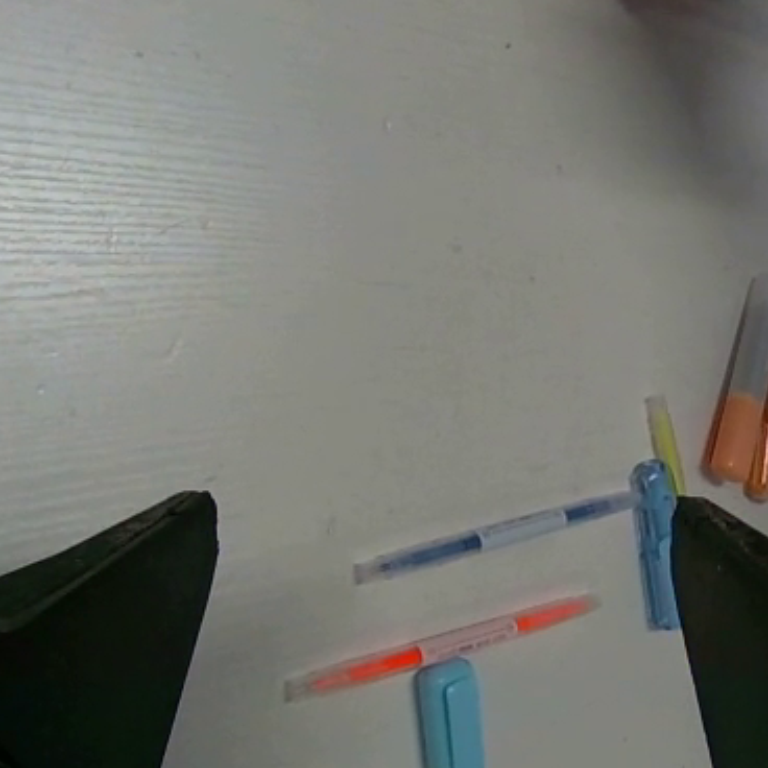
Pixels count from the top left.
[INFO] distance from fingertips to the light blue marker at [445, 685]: 19.4 cm
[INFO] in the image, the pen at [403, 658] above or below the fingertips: below
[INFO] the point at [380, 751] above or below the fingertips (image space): below
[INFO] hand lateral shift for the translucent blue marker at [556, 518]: right by 4.4 cm
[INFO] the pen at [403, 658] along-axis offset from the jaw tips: 4.8 cm
